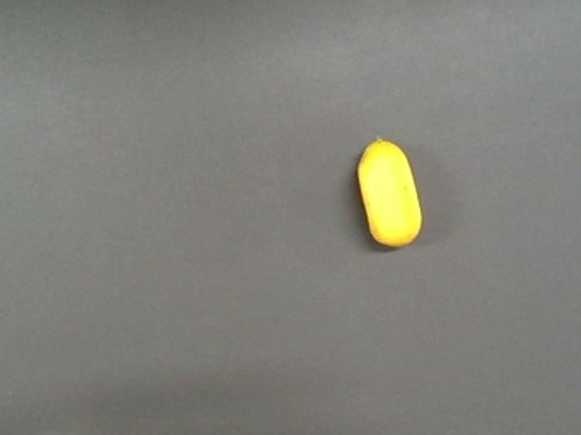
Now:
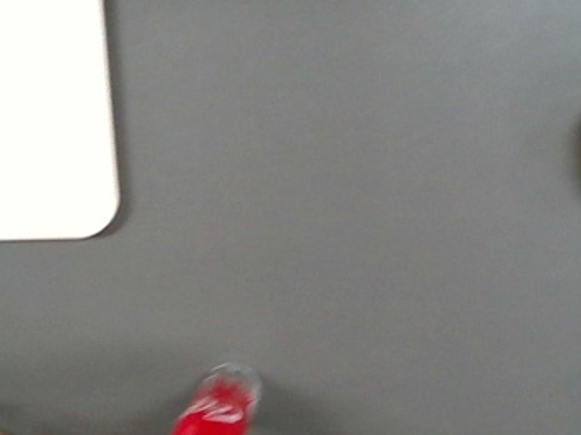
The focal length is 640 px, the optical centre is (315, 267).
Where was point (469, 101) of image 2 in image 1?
[239, 168]
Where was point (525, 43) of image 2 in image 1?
[285, 108]
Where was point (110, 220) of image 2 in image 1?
out of view
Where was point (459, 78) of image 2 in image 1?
[226, 147]
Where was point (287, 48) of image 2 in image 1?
[56, 136]
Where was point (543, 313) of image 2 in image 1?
[343, 362]
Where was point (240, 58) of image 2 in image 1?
[13, 150]
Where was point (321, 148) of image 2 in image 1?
[104, 227]
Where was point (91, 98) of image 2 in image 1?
out of view
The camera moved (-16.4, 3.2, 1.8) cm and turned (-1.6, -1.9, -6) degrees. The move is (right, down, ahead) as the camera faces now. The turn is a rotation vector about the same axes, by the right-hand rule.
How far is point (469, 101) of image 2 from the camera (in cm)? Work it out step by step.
Match in image 1: (239, 168)
Lens distortion: small
Corrected for the turn = (239, 168) rotated by (1.6, 1.9, 6) degrees = (272, 144)
Parallax in x = 272 - 469 = -197 px
Pixels from centre = 272 - 315 = -43 px
Depth = (focal length · move right - pixels from centre · move ahead) / parallax = (640 · (-16.4) - (-43) · 1.8) / (-197) = (-10496 - (-77.4)) / (-197) = -10418.6 / (-197) = 52.9 cm
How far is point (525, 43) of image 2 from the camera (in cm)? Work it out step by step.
Match in image 1: (285, 108)
Lens distortion: small
Corrected for the turn = (285, 108) rotated by (1.6, 1.9, 6) degrees = (324, 88)
Parallax in x = 324 - 525 = -201 px
Pixels from centre = 324 - 315 = 9 px
Depth = (focal length · move right - pixels from centre · move ahead) / parallax = (640 · (-16.4) - 9 · 1.8) / (-201) = (-10496 - 16.2) / (-201) = -10512.2 / (-201) = 52.3 cm
